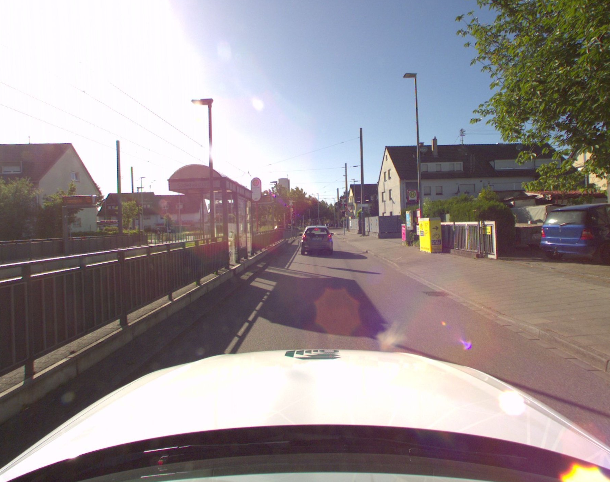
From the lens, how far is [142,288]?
4.97m

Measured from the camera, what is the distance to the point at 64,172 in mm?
38337

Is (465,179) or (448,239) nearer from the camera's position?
(448,239)

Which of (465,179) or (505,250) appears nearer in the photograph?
(505,250)

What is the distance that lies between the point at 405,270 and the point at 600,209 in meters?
5.32

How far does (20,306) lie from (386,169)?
150 ft

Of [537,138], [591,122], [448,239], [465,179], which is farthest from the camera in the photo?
[465,179]

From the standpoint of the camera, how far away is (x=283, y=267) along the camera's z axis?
1220 centimetres

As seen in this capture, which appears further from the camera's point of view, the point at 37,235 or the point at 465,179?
the point at 465,179

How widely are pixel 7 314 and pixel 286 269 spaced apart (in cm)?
901

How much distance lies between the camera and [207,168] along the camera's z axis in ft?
31.7

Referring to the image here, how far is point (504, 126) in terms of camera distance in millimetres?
6681

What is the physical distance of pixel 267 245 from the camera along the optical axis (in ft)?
59.0

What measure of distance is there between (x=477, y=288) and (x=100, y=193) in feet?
163

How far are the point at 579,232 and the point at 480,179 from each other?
1414 inches

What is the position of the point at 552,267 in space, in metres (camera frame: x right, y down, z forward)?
(6.35, 0.67, 8.43)

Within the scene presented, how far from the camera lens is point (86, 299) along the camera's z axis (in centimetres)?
370

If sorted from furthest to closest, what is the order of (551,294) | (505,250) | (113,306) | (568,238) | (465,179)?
(465,179)
(505,250)
(568,238)
(551,294)
(113,306)

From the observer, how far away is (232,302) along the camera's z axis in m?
6.67

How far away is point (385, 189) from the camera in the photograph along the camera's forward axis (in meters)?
46.3

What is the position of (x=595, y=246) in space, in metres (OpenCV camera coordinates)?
(7.48, 0.14, 8.44)

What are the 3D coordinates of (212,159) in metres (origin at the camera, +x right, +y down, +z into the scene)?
(-2.49, -2.19, 8.83)

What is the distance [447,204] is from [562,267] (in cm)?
821
